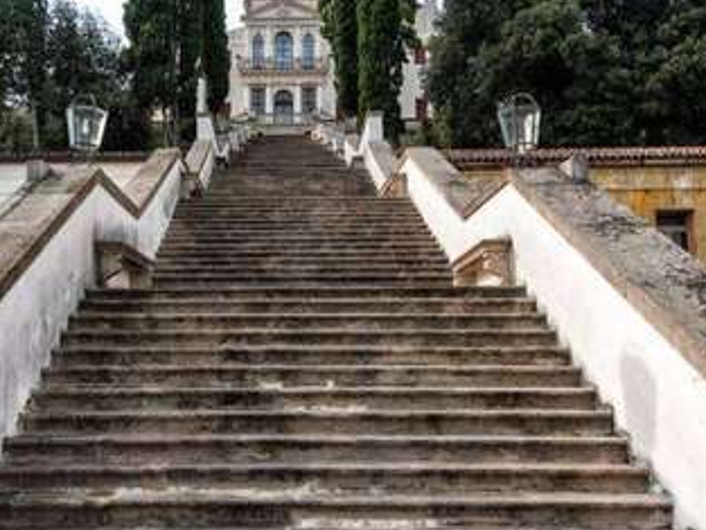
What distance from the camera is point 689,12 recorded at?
69.5ft

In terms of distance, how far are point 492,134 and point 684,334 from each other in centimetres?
1830

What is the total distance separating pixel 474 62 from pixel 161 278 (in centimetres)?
1575

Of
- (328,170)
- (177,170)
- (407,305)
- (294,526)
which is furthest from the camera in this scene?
(328,170)

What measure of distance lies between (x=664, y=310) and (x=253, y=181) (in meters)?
11.6

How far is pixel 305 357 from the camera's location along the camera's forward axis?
234 inches

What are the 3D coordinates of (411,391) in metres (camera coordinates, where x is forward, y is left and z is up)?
(5.37, -0.40, -0.87)

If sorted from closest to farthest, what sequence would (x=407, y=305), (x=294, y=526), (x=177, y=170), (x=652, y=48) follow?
(x=294, y=526) < (x=407, y=305) < (x=177, y=170) < (x=652, y=48)

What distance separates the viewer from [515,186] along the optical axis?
7.04 metres

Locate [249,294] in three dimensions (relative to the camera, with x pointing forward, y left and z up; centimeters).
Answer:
(705, 95, -27)

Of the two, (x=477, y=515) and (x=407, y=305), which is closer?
(x=477, y=515)

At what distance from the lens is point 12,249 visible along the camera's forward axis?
16.9 feet

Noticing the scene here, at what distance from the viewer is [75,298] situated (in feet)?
21.1

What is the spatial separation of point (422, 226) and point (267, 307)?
14.1ft

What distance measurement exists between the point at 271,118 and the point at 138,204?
127ft

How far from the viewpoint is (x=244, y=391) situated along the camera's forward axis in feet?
17.6

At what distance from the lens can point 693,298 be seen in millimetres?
4534

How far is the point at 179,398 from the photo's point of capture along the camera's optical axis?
532cm

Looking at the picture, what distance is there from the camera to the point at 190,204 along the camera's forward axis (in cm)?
1214

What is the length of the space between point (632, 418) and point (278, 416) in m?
2.22

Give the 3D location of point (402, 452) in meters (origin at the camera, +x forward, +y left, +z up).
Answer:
(4.88, -0.30, -1.17)

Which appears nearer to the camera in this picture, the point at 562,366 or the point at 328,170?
the point at 562,366

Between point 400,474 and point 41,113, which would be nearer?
point 400,474
